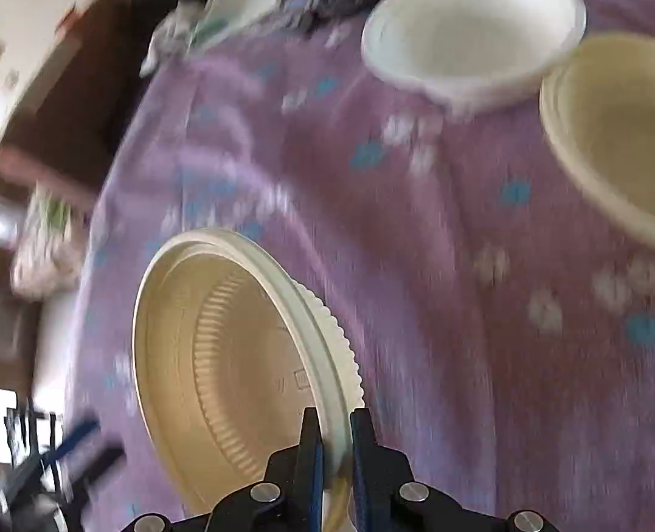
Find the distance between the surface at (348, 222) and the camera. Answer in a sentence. The surface at (348, 222) sits 239 mm from the camera.
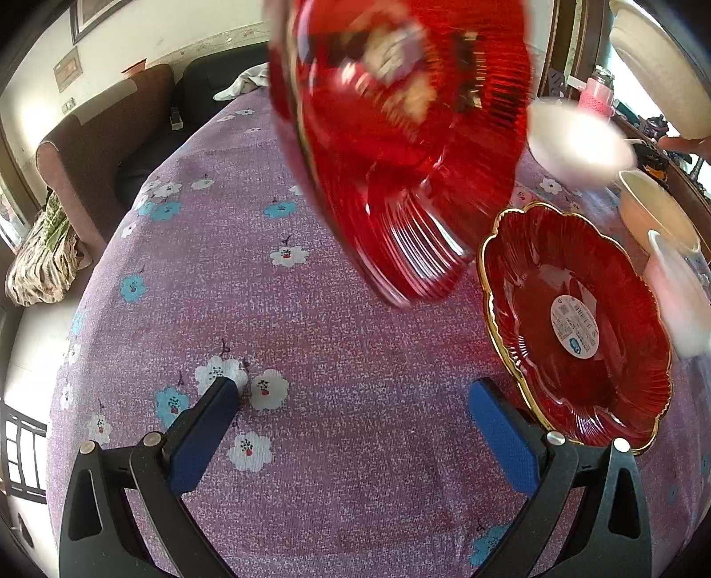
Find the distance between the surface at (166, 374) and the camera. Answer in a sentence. The surface at (166, 374) sits 109 mm from the camera.
